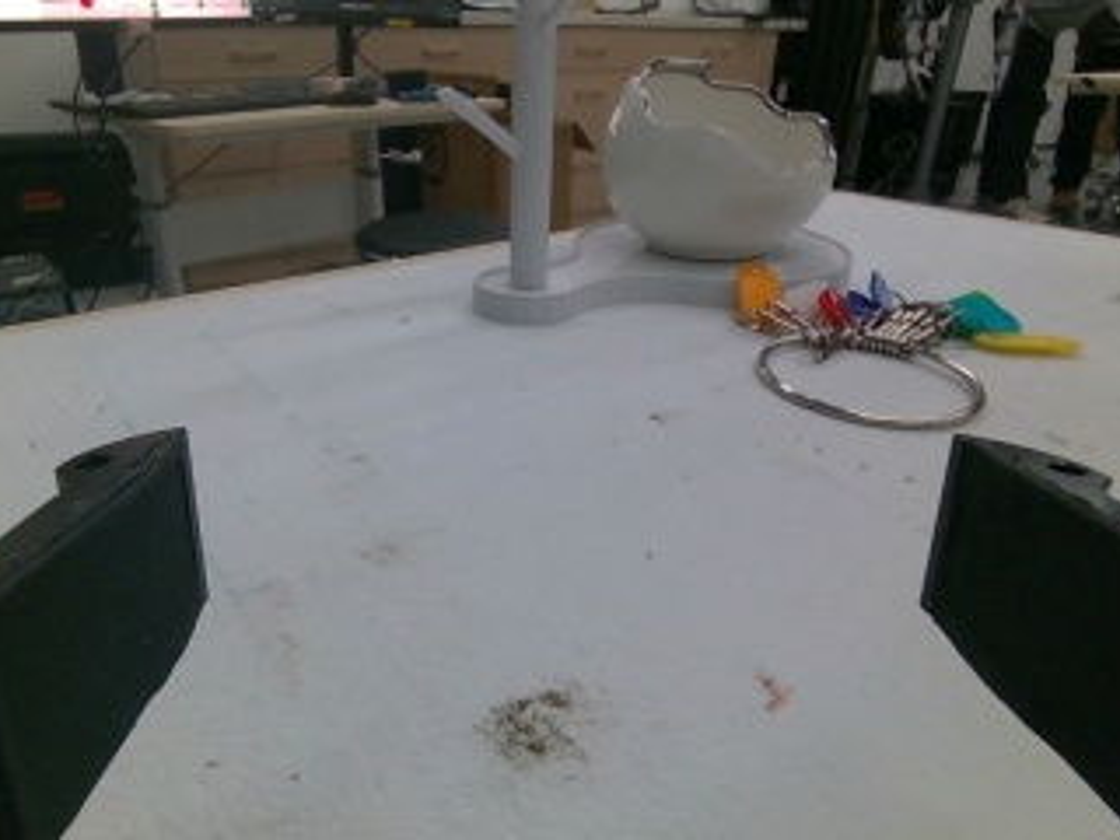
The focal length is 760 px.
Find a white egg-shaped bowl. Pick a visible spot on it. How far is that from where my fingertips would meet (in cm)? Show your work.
Where the fingertips would meet: pixel (556, 462), depth ≈ 11.2 cm
White egg-shaped bowl: pixel (719, 162), depth ≈ 39.5 cm
Ahead = object depth - fingertip depth = 39.5 - 11.2 = 28.3 cm
Right of the fingertips ≈ 11.3 cm
Down from the fingertips ≈ -14.0 cm
Distance = √(ahead² + right² + down²) = √(28.3² + 11.3² + (-14.0)²) = 33.5 cm
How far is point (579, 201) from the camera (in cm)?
282.7
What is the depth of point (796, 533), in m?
0.219
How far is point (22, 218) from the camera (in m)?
2.184
